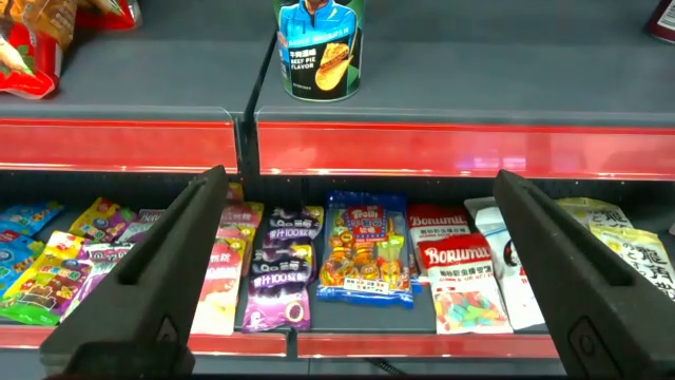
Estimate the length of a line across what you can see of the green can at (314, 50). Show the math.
Physical size: about 5.7 cm
Endpoints: (280, 50), (361, 50)
Apparent size = 361 - 280 = 81 px
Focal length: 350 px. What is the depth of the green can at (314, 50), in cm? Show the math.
Distance = focal length * physical size / apparent size = 350 * 5.7 / 81 = 24.6 cm
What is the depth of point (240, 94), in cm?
26.2
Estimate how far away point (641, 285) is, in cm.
7.8
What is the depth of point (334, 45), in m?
0.233
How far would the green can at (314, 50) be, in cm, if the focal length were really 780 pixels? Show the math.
Distance = focal length * physical size / apparent size = 780 * 5.7 / 81 = 54.9 cm
